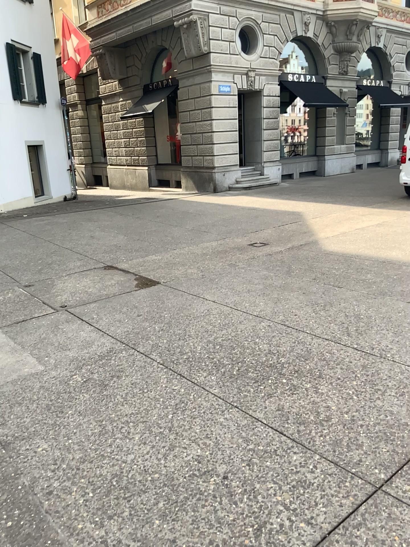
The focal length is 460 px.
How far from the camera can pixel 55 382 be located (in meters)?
2.98

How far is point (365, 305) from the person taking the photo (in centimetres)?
398

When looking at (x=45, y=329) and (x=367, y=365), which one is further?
(x=45, y=329)

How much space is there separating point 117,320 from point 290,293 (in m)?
1.66

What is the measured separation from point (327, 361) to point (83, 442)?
162 centimetres

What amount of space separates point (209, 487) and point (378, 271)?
3.55 metres

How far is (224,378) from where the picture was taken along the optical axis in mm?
2918

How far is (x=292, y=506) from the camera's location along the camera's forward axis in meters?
1.87

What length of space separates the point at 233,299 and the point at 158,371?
1481mm

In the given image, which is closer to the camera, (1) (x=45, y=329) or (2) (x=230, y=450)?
(2) (x=230, y=450)

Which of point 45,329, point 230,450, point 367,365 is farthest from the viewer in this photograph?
point 45,329

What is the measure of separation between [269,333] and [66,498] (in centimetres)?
197

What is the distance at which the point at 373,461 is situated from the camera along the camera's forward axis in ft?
6.83

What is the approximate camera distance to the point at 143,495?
1.97 metres

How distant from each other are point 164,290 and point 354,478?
3.06 meters

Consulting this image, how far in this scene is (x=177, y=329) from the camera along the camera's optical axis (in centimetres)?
375

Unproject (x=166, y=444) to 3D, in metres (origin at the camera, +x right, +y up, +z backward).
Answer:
(-0.19, -0.89, -2.30)

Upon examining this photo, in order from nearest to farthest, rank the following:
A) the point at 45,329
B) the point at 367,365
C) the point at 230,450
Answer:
the point at 230,450
the point at 367,365
the point at 45,329

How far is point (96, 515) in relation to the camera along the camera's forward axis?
1.89m

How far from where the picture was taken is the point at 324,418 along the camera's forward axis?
2424 mm

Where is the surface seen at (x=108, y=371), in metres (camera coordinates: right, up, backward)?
(-0.65, -0.71, -3.09)

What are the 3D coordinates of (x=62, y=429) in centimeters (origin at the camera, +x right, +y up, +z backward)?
(-77, -88, -247)
